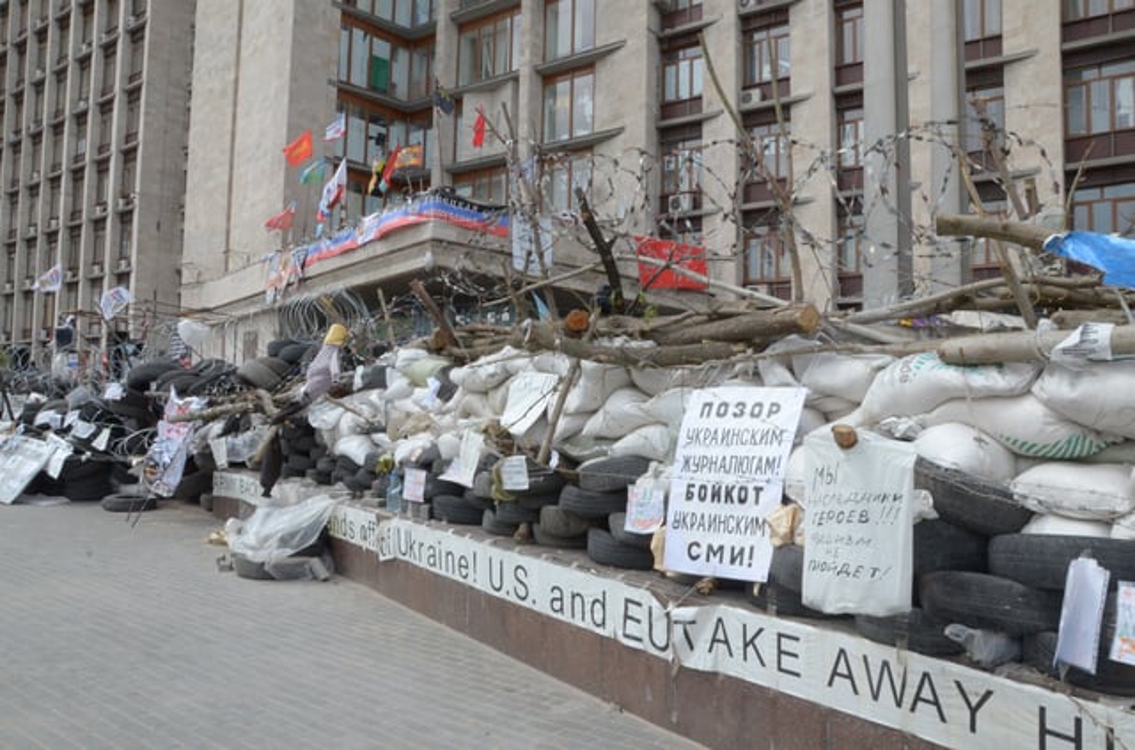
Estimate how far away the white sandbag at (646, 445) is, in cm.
502.3
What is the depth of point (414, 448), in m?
7.176
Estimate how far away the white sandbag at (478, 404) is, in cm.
698.8
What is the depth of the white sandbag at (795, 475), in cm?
385.5
